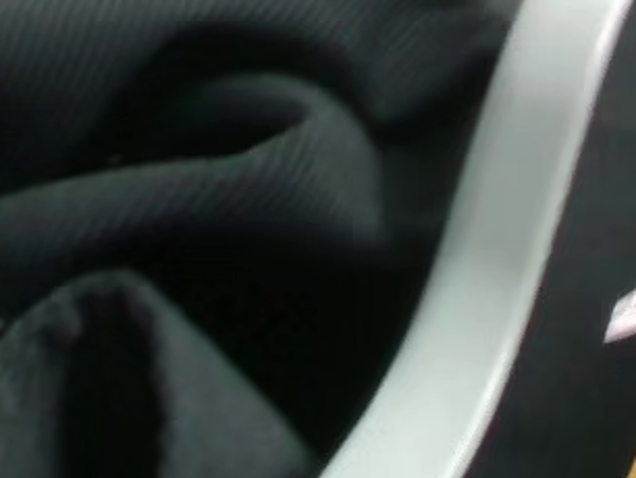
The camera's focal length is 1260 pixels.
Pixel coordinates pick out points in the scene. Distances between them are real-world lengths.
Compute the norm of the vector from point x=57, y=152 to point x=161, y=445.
5.6 cm
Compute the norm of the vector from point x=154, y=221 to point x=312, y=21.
3.8 cm
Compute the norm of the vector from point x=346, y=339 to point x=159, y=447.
4.4 cm
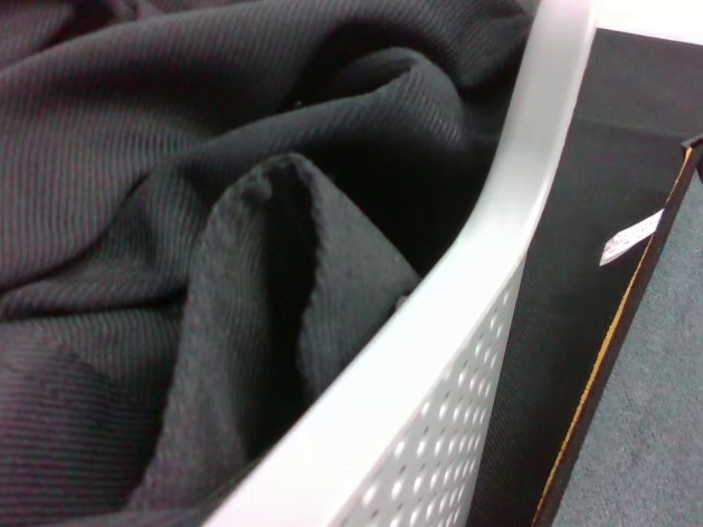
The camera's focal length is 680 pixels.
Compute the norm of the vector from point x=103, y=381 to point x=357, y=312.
4.6 cm
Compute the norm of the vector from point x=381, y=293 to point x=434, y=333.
1.1 cm
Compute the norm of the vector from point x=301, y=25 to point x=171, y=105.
2.8 cm
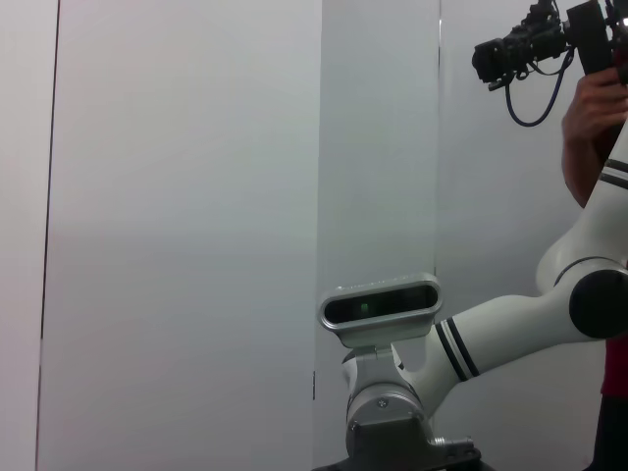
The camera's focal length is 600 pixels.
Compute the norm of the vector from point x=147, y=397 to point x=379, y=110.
55.7 cm
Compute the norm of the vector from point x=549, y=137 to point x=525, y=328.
54.8 cm
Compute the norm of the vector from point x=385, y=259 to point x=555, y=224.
28.9 cm
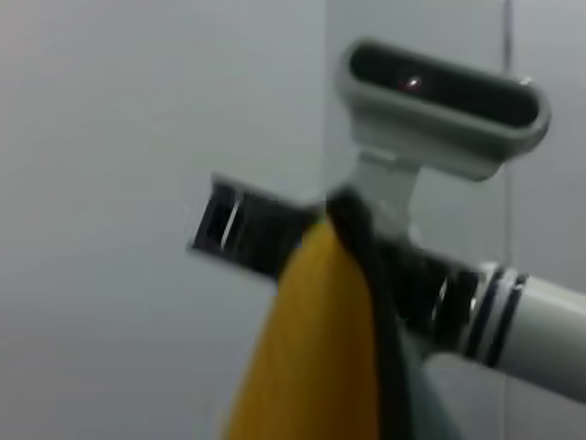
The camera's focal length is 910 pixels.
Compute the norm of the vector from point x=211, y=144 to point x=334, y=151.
11.7 cm
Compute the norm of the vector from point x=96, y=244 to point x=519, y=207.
84.4 cm
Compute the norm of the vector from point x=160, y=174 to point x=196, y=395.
20.6 cm
